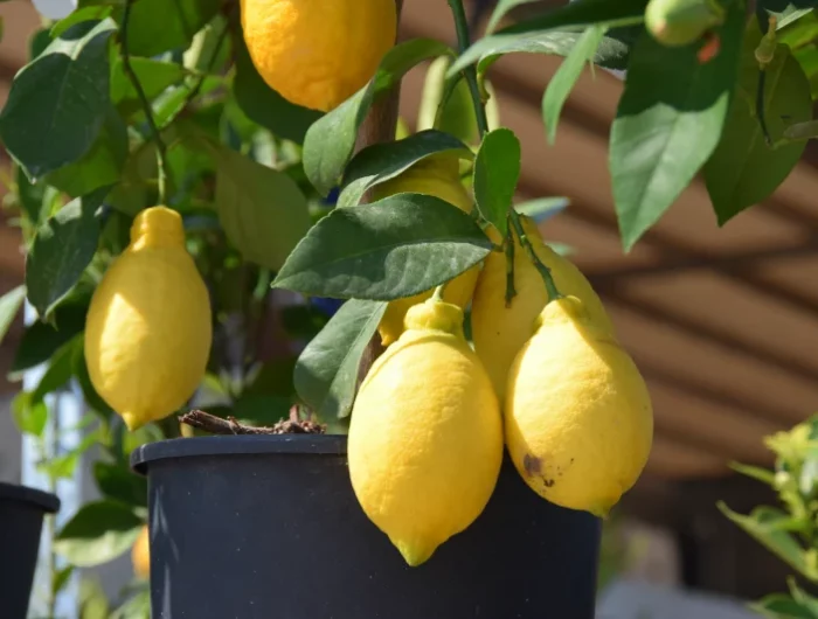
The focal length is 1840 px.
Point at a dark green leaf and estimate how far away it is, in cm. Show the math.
Location: (383, 250)
Edges: (278, 273), (482, 231)
Apparent span = sqrt((482 - 278)**2 + (273 - 231)**2) = 208 px
True span ~ 8.4 cm
Distance = focal length * true span / apparent span = 1840 * 8.4 / 208 = 74.3 cm
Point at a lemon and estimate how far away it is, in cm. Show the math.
Location: (425, 435)
Edges: (416, 563), (435, 301)
Apparent span = sqrt((435 - 416)**2 + (563 - 301)**2) = 263 px
True span ~ 10.4 cm
Distance = focal length * true span / apparent span = 1840 * 10.4 / 263 = 72.8 cm
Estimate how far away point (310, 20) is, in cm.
84.2
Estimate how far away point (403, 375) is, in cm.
74.2
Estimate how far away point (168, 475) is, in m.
0.832
